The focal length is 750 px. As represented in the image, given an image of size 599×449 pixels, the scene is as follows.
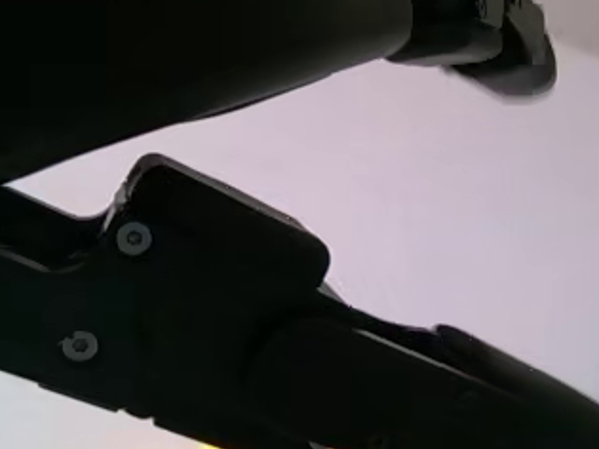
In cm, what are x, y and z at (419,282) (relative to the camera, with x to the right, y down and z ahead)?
(5.4, 2.6, 33.2)

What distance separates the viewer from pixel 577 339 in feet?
1.07

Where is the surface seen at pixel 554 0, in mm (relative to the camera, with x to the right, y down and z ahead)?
(175, -153, 498)

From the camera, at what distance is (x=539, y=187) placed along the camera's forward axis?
39.4cm

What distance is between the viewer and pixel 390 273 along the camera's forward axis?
332 millimetres

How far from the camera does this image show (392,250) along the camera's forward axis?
341 millimetres

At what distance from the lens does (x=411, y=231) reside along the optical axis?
35.2 centimetres

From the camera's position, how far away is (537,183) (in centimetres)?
39.6

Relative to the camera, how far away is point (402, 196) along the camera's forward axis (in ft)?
1.20

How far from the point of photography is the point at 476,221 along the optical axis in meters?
0.37

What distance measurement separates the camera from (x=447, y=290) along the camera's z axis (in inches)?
13.08

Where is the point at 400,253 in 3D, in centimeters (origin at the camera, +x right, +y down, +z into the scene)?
(4.7, 1.3, 34.1)
